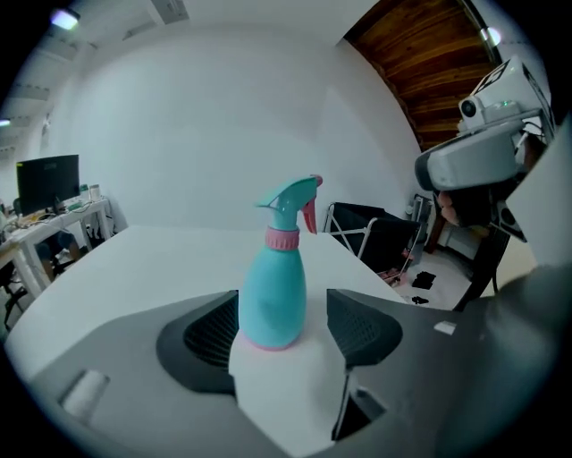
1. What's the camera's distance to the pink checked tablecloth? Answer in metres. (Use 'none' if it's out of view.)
none
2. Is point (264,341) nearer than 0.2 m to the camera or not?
yes
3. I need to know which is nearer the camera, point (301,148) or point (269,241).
point (269,241)
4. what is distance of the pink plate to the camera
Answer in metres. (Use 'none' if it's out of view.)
none
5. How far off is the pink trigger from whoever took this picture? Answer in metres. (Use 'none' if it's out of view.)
roughly 0.146 m
